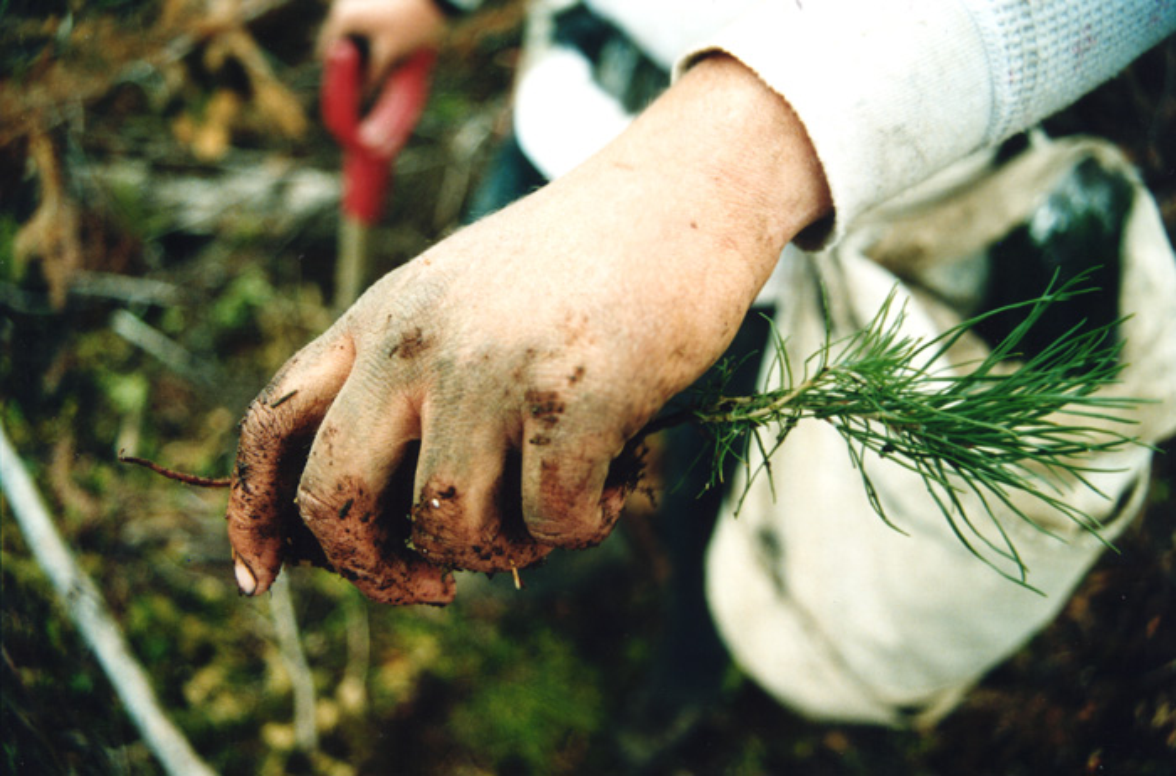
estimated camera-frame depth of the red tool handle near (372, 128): 0.58 m.
